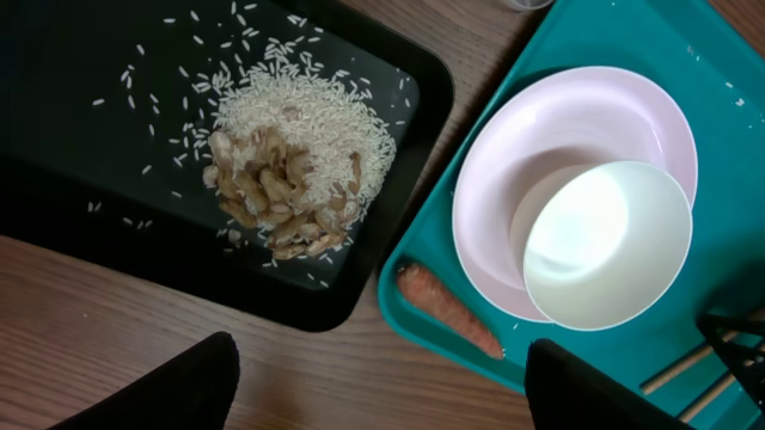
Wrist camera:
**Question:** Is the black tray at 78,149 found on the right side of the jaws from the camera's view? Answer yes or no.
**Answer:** no

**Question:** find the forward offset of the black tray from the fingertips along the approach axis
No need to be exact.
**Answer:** 0.16 m

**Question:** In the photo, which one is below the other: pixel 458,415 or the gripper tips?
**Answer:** pixel 458,415

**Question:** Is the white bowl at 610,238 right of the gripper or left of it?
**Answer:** right

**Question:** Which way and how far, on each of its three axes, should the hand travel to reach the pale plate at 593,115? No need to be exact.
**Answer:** right by 0.15 m, up by 0.02 m, forward by 0.20 m

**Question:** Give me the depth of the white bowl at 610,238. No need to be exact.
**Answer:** 0.29 m

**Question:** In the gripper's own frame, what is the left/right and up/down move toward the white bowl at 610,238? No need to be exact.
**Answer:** right by 0.17 m, down by 0.07 m

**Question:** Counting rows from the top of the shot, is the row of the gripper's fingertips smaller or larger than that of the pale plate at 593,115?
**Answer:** larger

